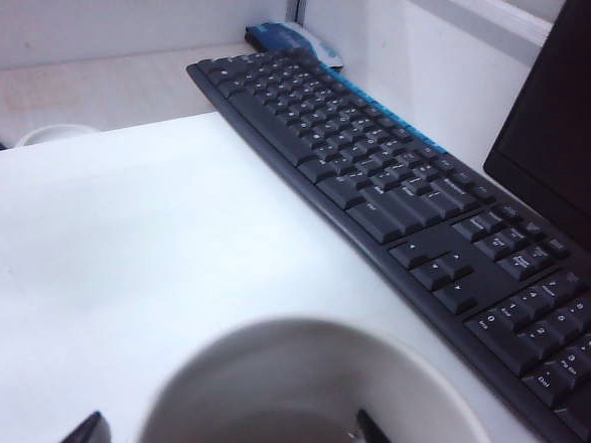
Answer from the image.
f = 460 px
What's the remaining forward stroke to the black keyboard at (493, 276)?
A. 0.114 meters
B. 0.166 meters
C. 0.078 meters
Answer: B
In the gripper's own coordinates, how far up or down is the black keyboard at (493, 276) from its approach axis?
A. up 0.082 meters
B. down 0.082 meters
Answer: B
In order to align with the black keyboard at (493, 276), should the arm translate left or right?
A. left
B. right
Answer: B
